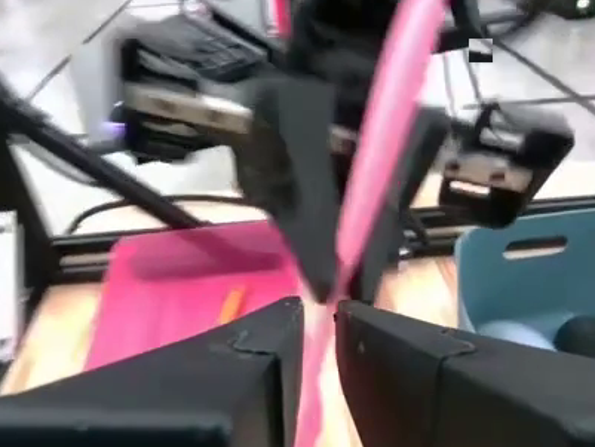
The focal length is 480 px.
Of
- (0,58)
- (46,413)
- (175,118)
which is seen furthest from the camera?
(0,58)

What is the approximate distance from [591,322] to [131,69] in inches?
18.08

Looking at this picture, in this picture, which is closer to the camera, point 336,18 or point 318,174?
point 318,174

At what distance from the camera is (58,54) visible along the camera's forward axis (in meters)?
3.746

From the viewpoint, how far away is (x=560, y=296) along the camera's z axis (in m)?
0.469

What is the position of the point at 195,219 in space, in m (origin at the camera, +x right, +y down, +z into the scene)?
(-0.115, -0.005, 0.535)

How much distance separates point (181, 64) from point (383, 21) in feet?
0.270

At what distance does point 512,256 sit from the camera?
1.461ft

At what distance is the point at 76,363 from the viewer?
461mm

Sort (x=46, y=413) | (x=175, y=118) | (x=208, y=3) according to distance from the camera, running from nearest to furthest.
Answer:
(x=46, y=413)
(x=175, y=118)
(x=208, y=3)

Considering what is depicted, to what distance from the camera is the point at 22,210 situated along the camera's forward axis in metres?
0.503

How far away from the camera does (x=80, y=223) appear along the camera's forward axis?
65.4 centimetres

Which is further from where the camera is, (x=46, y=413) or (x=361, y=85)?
(x=361, y=85)

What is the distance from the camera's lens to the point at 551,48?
383.0cm

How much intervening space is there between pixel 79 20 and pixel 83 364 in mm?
4745

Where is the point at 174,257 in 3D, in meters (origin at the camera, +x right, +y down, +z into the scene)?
(-0.140, 0.039, 0.540)

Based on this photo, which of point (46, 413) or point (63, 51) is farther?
point (63, 51)

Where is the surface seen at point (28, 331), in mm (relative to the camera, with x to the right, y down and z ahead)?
(-288, 116, 498)

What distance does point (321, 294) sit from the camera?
0.144m

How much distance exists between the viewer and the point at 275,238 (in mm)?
559

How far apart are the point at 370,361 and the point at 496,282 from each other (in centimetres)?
40.7

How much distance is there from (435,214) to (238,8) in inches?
28.78

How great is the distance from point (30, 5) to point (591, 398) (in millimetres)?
6064
